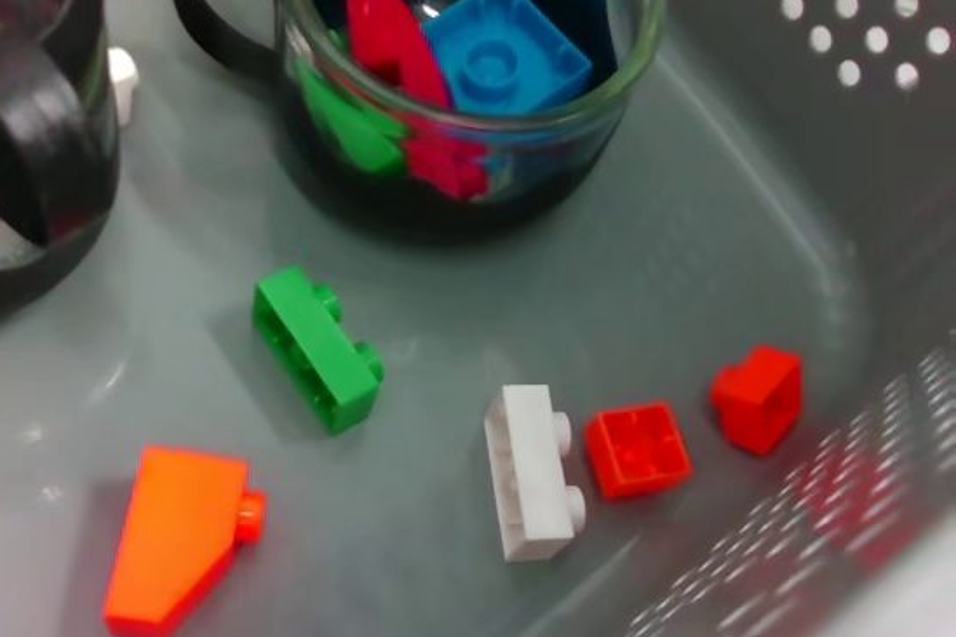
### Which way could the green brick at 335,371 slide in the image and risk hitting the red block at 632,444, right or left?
Right.

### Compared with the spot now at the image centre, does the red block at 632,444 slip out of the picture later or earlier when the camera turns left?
Earlier.

